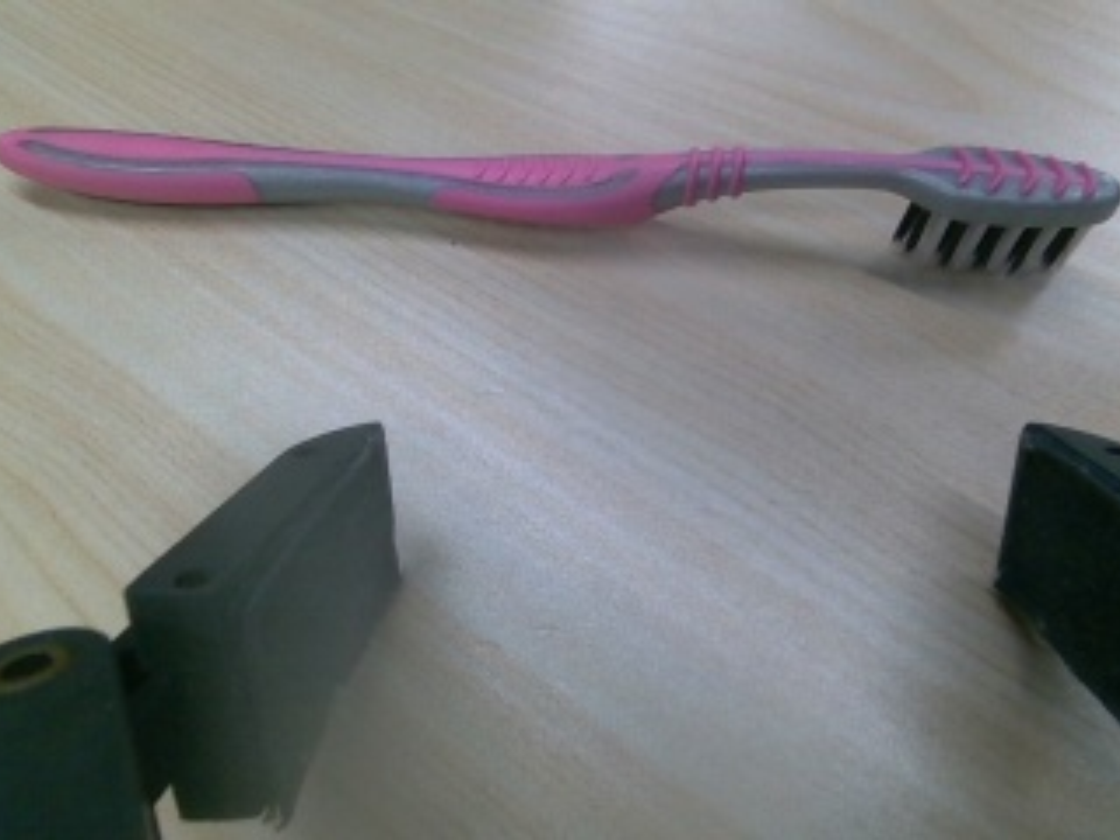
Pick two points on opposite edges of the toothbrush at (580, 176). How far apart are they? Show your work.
Physical size ≈ 18.5 cm
Endpoints: (13, 129), (1108, 220)
Size in pixels = √((1108 - 13)² + (220 - 129)²) = 1099 px
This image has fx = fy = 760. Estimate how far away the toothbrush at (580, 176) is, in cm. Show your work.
Distance from the camera = focal length · physical size / size in pixels = 760 · 18.5 / 1099 = 12.8 cm
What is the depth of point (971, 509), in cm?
10.6
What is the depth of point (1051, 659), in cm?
9.6
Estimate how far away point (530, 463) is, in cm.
10.9
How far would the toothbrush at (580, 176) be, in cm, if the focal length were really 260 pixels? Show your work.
Distance from the camera = focal length · physical size / size in pixels = 260 · 18.5 / 1099 = 4.4 cm
